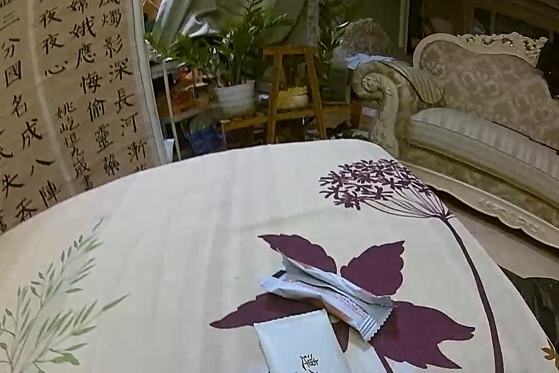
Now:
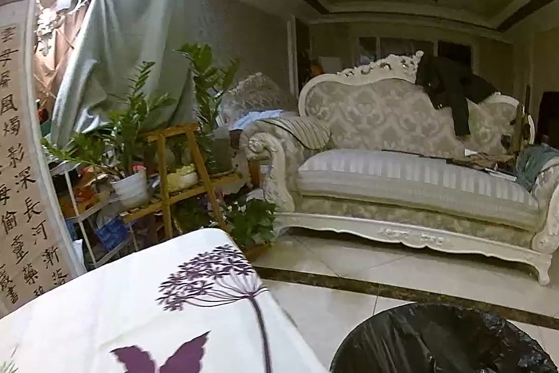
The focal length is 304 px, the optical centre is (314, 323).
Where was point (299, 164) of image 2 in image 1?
[412, 113]
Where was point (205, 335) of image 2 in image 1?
[400, 244]
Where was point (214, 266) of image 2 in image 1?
[386, 176]
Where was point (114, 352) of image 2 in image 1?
[265, 238]
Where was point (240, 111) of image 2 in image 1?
[348, 51]
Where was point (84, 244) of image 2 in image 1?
[174, 144]
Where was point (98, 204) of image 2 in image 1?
[195, 109]
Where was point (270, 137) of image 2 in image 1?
[387, 80]
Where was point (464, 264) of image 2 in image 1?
[552, 258]
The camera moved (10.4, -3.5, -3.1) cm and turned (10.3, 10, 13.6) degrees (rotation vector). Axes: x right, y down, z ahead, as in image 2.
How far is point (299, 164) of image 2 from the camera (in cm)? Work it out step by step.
Same point in image 1: (412, 113)
Lens distortion: too large to triangulate
Depth by eye ≈ 141.4 cm
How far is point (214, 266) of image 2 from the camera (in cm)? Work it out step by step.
Same point in image 1: (386, 176)
Lens distortion: too large to triangulate
Depth by eye ≈ 32.1 cm
